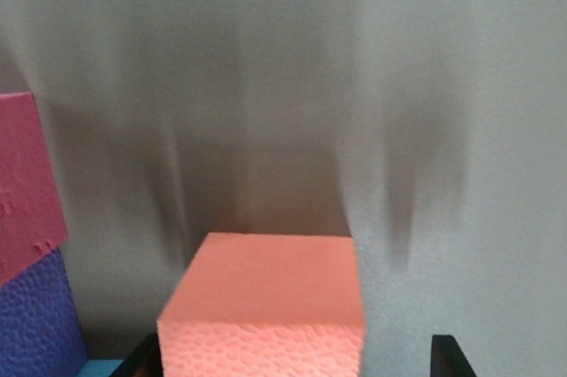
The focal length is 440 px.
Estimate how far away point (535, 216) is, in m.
0.180
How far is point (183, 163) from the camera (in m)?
0.171
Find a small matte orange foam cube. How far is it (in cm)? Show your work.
Location: (264, 353)
Edge pixels: (160, 347), (361, 347)
Size in pixels = 361 - 160 = 201 px
Physical size ≈ 5.5 cm
Depth = focal length × physical size / size in pixels = 440 × 5.5 / 201 = 12.0 cm
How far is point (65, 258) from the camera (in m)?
0.184
